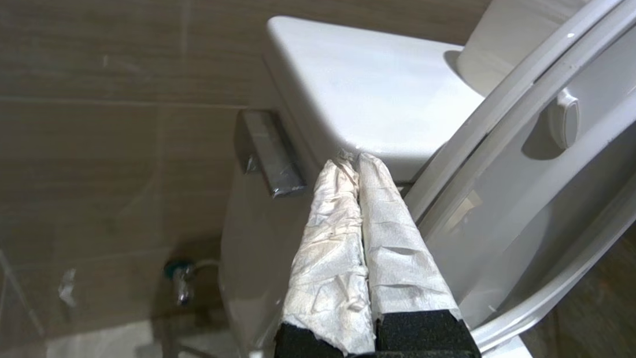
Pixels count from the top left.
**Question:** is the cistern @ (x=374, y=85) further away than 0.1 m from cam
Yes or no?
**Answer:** yes

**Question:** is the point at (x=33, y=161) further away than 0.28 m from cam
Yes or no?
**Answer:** yes

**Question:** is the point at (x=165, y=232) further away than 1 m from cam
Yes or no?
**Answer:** no

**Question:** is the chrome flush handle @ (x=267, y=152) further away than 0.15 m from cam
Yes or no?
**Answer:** yes

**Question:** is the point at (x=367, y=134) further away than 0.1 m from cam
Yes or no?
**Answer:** yes

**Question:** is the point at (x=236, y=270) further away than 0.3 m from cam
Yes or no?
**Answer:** yes

